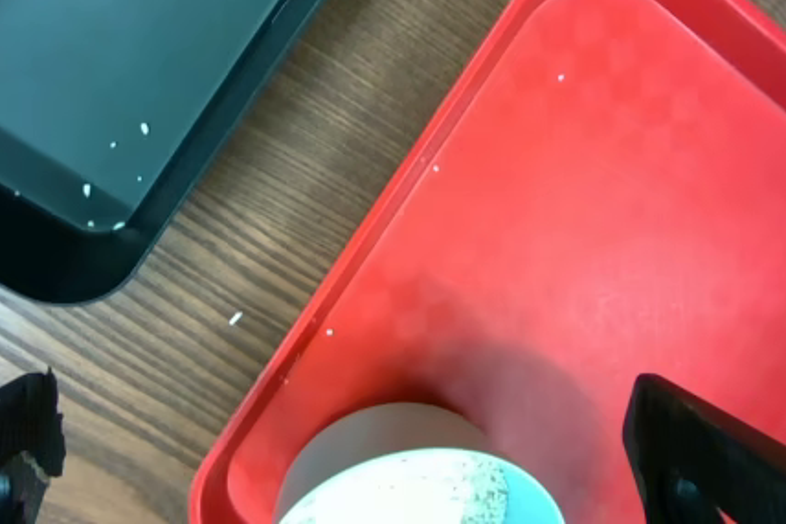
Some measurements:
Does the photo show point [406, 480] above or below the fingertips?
In the photo, point [406, 480] is below the fingertips.
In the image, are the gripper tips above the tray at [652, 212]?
No.
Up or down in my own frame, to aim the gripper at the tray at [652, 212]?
You'd move down.
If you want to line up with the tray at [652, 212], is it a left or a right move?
Right, no doubt.
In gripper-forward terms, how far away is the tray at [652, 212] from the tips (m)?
Still 0.144 metres.
